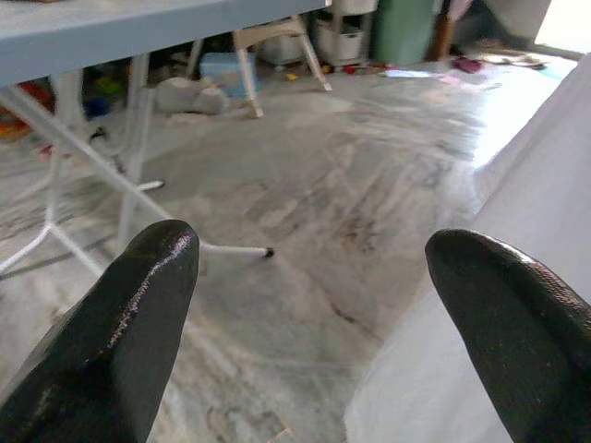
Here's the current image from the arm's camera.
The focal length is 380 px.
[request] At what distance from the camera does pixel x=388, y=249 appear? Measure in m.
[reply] 1.144 metres
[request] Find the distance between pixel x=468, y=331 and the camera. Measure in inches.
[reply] 3.5 inches
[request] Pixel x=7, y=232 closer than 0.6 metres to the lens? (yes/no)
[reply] no
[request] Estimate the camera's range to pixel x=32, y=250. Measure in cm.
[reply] 99.6 centimetres
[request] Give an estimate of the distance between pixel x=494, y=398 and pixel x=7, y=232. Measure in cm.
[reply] 140.5 centimetres
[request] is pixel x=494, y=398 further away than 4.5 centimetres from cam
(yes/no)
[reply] yes
